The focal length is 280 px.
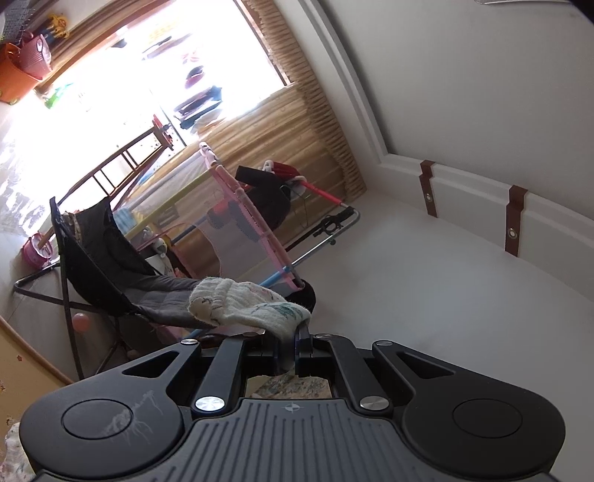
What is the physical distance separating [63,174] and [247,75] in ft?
7.425

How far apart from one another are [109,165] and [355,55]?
2.115 metres

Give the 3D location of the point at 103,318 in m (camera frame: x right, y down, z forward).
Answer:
(-1.118, 0.368, 1.299)

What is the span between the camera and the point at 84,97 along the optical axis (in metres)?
2.060

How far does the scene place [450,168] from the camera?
1.683 metres

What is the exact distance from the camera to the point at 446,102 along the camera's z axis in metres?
1.364

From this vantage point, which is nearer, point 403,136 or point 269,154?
point 403,136

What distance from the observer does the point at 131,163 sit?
168.5cm

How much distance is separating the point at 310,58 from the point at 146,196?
2049 mm

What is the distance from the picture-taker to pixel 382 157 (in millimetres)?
2322

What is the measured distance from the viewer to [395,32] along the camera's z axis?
4.209ft

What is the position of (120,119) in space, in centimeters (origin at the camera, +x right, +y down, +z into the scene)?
(-204.2, -159.0, 247.4)

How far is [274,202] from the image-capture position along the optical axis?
2033mm

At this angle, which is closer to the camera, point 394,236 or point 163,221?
point 163,221

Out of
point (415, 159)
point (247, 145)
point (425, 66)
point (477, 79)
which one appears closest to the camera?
point (477, 79)

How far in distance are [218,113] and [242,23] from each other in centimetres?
118.6

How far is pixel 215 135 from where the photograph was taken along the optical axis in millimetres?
2395

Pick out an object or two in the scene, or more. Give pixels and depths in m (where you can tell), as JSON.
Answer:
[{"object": "cloth", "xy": [241, 303]}, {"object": "black folding chair", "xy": [111, 267], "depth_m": 1.064}, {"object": "pink mesh playpen", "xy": [241, 230]}]
